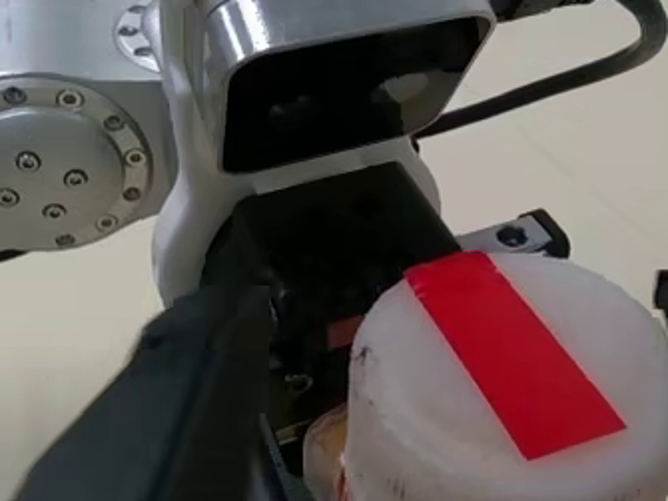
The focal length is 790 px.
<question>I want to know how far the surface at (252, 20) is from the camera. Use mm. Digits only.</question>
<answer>106</answer>
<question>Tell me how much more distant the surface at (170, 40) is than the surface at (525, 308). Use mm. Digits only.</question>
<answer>28</answer>
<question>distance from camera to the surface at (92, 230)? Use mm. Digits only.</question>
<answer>219</answer>
